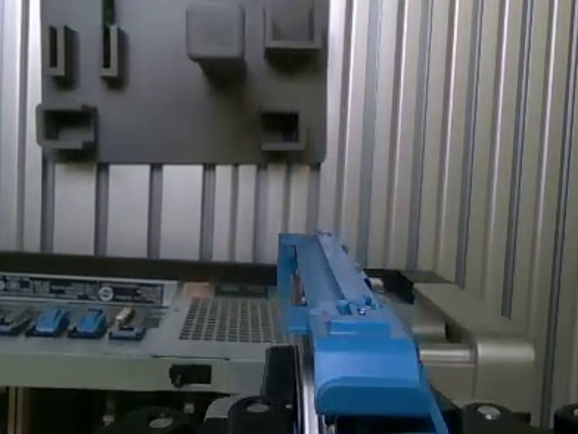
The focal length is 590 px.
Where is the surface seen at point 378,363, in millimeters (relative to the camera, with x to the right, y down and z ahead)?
(16, 27, 108)

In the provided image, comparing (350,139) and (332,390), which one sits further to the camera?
(350,139)

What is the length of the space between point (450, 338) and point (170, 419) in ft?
0.787

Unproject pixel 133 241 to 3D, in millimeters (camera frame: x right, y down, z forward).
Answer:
(-114, 18, 431)

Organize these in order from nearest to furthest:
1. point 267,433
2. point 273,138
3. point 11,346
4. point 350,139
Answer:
point 267,433 → point 11,346 → point 273,138 → point 350,139

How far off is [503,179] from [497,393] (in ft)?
0.686

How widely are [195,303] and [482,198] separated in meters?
0.235

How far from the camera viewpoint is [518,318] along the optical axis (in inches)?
18.21

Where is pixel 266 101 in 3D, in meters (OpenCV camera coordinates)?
(-0.017, -0.085, 0.426)

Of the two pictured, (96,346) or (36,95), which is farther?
(36,95)

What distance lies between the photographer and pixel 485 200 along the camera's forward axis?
0.452 metres

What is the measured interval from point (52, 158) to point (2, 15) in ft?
0.357

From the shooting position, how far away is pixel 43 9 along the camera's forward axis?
0.406 meters

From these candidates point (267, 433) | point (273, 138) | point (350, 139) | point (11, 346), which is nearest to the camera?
point (267, 433)

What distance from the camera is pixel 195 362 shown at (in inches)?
10.82

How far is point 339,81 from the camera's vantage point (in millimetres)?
435

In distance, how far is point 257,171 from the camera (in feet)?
1.428

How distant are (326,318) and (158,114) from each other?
12.94 inches

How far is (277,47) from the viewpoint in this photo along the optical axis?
15.21 inches

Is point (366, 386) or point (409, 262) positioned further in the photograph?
point (409, 262)

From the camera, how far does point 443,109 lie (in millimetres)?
443

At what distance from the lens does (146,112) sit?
1.376 ft

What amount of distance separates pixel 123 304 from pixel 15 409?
0.109 m
